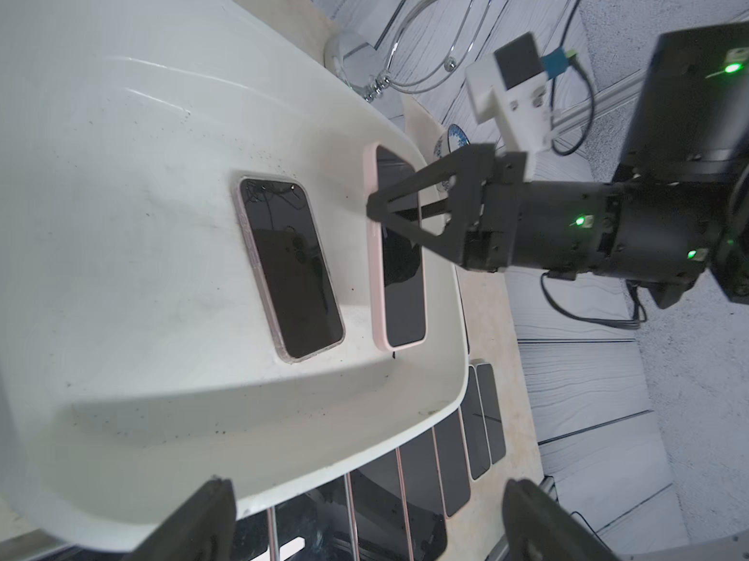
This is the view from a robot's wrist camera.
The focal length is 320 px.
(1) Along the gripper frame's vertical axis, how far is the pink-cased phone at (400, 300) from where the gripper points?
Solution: down: 2.3 centimeters
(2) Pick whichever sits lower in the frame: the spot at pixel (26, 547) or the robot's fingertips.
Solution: the spot at pixel (26, 547)
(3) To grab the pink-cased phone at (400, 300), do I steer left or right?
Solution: right
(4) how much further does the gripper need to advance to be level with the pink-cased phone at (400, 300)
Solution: around 16.3 centimeters
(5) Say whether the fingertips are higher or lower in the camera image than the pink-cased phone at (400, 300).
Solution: lower
